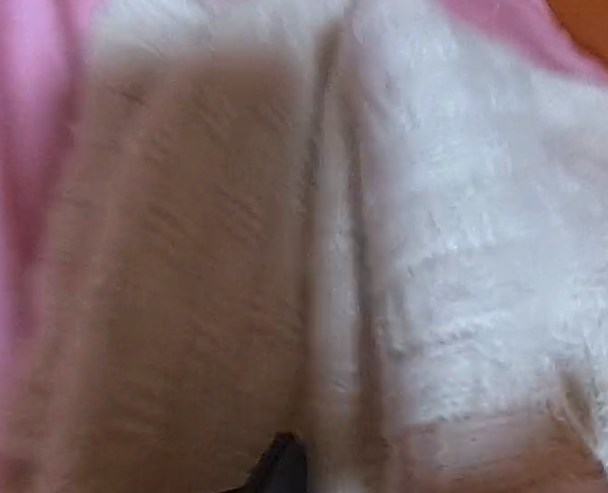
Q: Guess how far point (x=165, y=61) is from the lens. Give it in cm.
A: Approximately 15.0 centimetres.
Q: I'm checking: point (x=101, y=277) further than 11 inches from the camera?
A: no
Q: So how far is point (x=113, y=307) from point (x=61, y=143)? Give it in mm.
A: Straight line: 48 millimetres.
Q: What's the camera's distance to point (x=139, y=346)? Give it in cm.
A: Point (x=139, y=346) sits about 12.4 centimetres away.
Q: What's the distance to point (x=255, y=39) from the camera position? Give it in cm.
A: Roughly 15.8 centimetres from the viewpoint.
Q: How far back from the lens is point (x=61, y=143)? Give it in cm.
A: Point (x=61, y=143) sits about 13.7 centimetres away.
